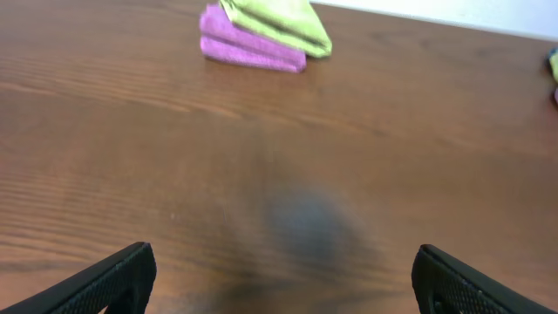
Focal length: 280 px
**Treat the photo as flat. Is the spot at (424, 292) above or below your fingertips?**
The spot at (424, 292) appears below the fingertips in the photo.

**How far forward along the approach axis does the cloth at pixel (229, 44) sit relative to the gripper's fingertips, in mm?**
336 millimeters more.

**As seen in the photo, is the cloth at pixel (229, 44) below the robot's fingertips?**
No.

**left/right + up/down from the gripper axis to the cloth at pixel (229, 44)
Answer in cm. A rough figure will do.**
Move 7 centimeters to the left and 4 centimeters up.

